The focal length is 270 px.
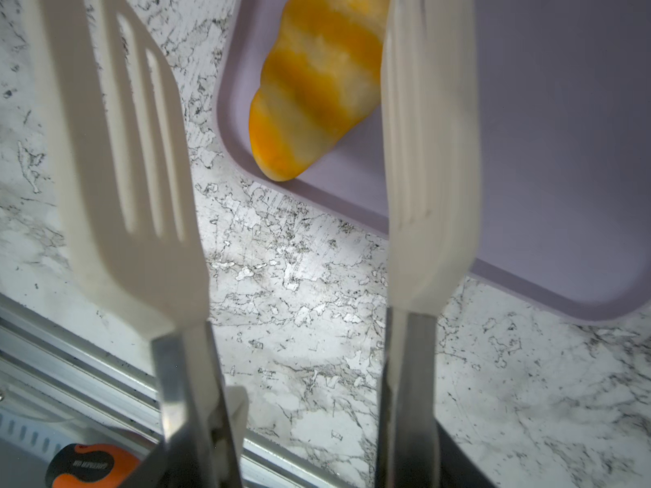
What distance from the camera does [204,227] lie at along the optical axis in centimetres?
18.0

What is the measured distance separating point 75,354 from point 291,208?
0.696 ft

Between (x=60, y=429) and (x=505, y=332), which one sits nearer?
(x=505, y=332)

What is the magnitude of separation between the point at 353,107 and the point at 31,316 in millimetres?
282

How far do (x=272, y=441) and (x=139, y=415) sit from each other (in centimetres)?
11.4

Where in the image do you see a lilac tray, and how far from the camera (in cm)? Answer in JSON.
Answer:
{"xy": [564, 147], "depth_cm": 15.8}

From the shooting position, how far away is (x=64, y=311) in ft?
0.664

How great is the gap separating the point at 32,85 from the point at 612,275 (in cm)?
37.6

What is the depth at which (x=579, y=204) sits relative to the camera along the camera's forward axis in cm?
16.5

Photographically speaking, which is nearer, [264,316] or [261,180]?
[261,180]

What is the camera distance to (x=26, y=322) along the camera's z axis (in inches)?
8.12

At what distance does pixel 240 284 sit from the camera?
0.190 m

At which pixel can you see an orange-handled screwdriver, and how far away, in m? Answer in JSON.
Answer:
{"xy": [90, 465], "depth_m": 0.206}

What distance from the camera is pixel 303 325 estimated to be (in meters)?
0.196

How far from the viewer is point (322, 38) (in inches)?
4.54

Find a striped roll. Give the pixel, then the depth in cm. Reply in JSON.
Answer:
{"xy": [318, 84], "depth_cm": 12.2}

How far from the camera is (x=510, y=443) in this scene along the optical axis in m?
0.215

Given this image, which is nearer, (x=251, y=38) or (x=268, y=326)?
(x=251, y=38)

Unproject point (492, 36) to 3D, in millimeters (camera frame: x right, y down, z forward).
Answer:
(87, -101, 144)

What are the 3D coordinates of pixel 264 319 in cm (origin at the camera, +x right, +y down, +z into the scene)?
(-4.5, 5.1, 19.6)
